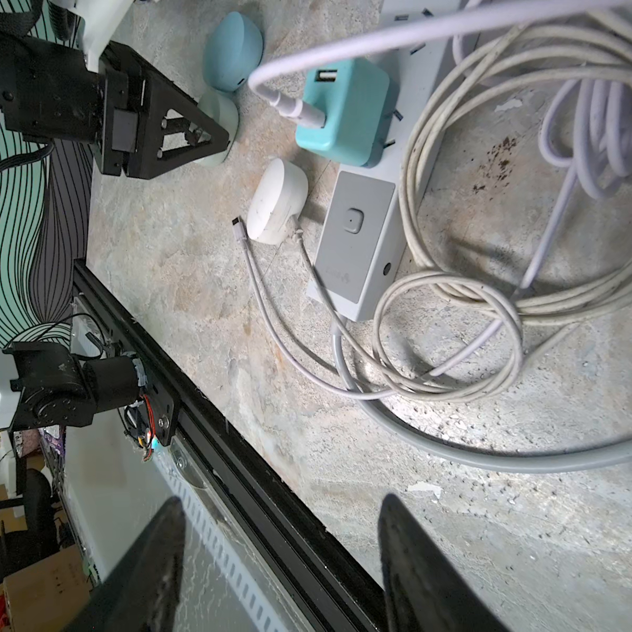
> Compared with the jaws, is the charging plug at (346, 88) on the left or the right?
right
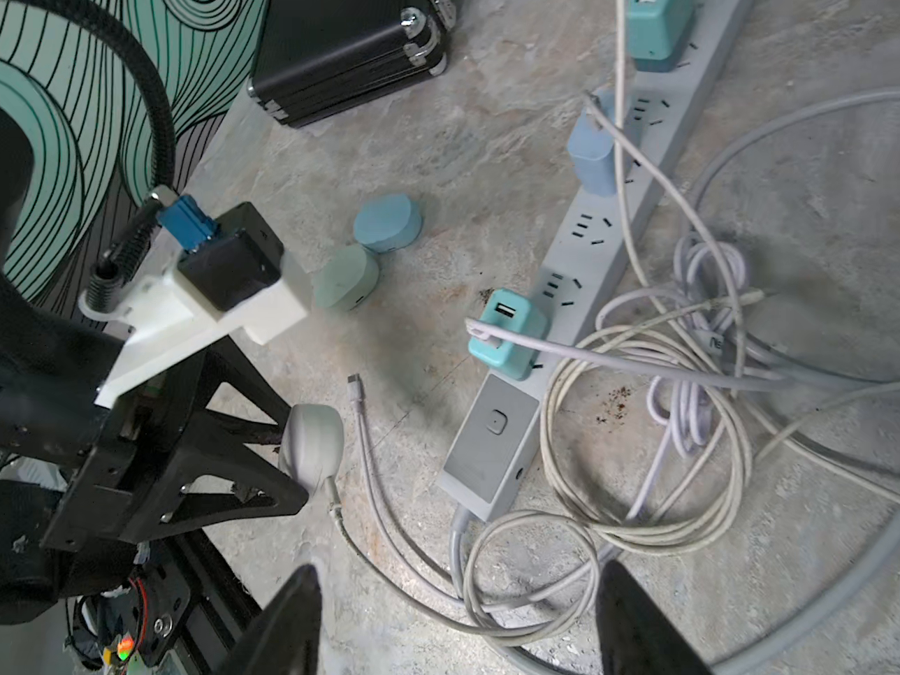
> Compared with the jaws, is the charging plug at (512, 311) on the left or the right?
right
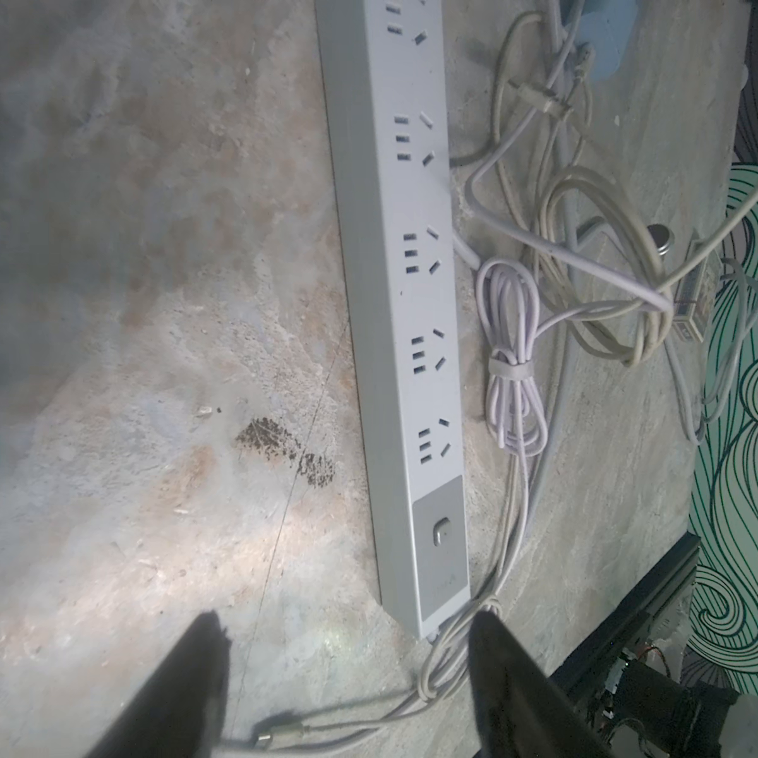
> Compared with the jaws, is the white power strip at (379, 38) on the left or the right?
right
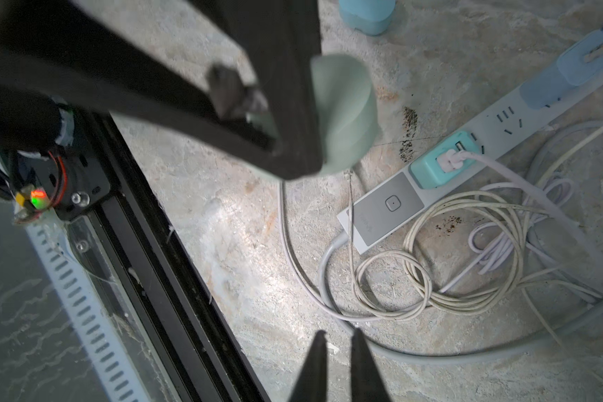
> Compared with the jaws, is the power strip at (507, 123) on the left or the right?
right
